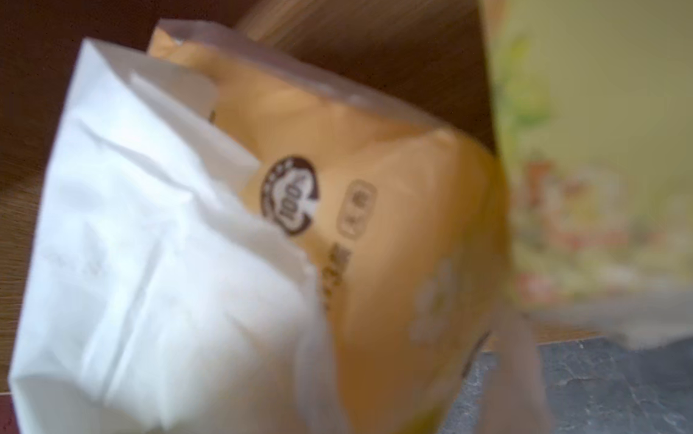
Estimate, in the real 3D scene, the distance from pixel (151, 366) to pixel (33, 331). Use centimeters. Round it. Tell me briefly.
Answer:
Around 3cm.
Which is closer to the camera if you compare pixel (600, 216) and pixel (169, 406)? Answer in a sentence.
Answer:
Pixel (600, 216) is closer to the camera.
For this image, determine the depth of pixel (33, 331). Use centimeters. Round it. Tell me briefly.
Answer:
9cm or so.
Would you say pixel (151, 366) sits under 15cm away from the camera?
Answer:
Yes.
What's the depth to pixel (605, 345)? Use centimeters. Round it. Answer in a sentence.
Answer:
It's 22cm away.
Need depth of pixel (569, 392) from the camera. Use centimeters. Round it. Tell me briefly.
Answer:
23cm.
